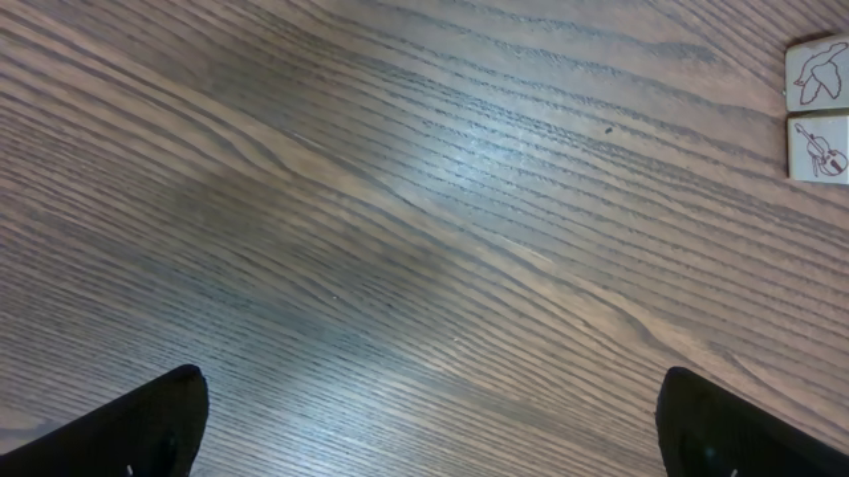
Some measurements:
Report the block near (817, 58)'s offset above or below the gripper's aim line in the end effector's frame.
2.4 in up.
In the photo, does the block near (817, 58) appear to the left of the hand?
No
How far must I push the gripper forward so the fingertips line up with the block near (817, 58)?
Approximately 5.2 in.
